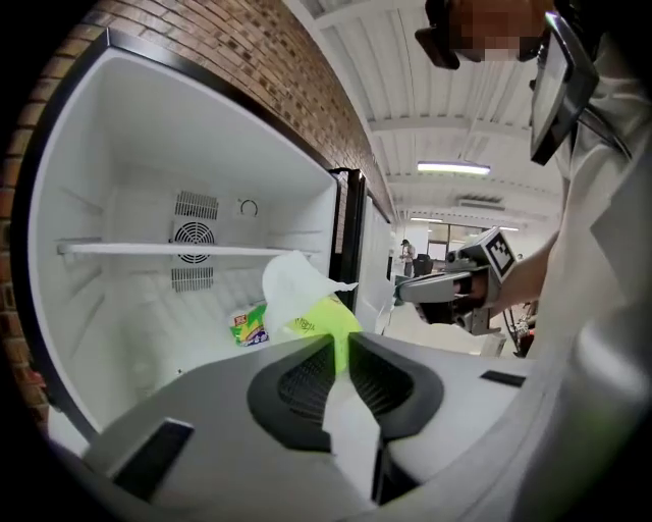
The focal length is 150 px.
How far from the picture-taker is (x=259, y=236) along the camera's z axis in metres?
0.378

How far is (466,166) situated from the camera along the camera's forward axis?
1633mm

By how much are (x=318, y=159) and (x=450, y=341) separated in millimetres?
2457

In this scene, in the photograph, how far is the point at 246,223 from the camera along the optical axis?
0.343 metres

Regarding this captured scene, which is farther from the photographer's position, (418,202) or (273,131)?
(418,202)

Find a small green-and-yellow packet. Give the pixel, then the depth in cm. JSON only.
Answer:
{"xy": [251, 327], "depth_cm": 33.3}

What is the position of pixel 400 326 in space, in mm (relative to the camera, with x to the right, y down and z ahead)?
(945, 1053, 2046)

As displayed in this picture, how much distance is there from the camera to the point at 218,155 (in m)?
0.173

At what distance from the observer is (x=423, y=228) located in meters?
4.097

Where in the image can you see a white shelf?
[172,249]

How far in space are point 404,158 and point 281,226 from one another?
3.053 metres

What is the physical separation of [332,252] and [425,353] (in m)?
0.262

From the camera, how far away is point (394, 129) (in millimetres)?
1603

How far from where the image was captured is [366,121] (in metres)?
1.452

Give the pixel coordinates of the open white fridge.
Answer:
(122, 142)

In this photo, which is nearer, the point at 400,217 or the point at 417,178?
the point at 417,178

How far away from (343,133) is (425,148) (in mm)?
1857

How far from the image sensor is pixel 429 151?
6.722 feet

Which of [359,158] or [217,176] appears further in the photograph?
[359,158]

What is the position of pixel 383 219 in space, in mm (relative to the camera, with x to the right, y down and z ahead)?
(173, -133, 547)
